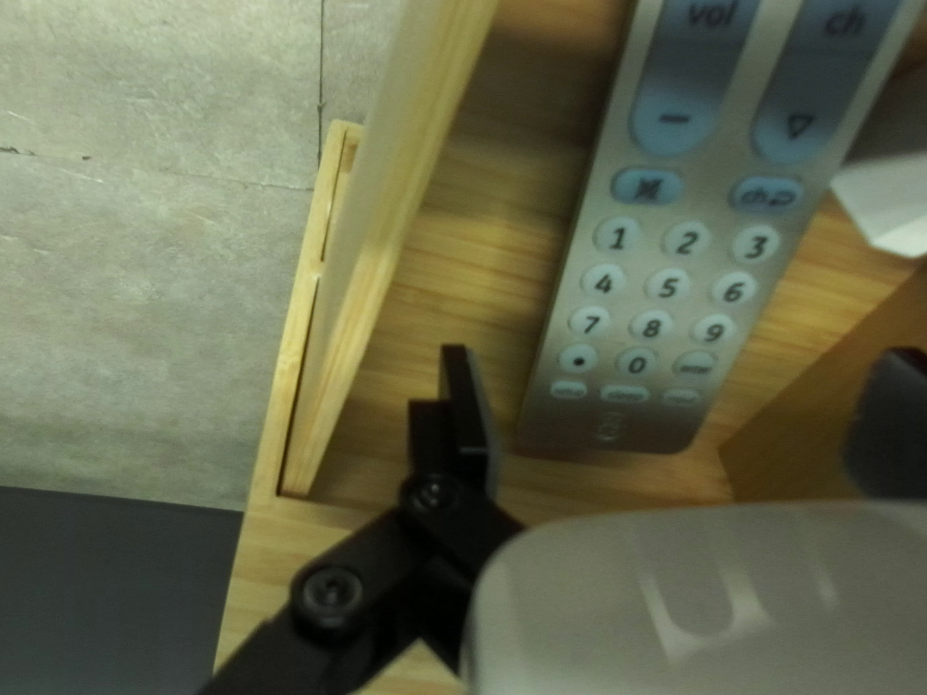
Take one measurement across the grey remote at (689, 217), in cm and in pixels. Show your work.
Actual size ≈ 4.8 cm
Edge pixels: (583, 187), (796, 248)
Size in pixels = sqrt((796 - 583)^2 + (248 - 187)^2) = 222 px
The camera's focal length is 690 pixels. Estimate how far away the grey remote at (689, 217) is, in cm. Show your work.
Depth = focal length * actual size / size in pixels = 690 * 4.8 / 222 = 14.9 cm
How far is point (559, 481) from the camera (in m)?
0.206
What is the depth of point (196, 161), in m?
0.276
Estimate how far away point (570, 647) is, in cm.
6.8
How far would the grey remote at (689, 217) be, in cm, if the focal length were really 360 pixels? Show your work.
Depth = focal length * actual size / size in pixels = 360 * 4.8 / 222 = 7.8 cm
